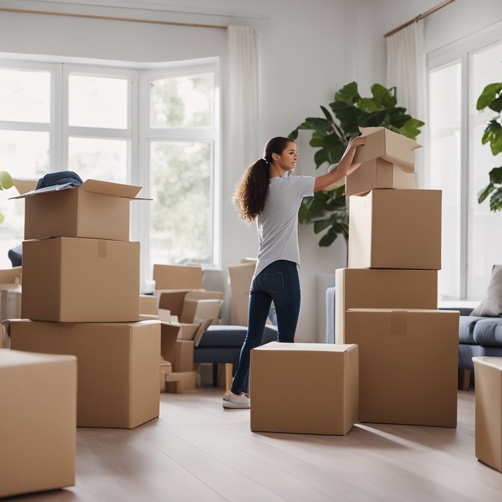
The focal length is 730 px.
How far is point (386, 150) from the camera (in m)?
3.332
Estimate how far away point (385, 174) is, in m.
3.391
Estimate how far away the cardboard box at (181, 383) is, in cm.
452.0
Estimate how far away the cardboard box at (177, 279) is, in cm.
564.5
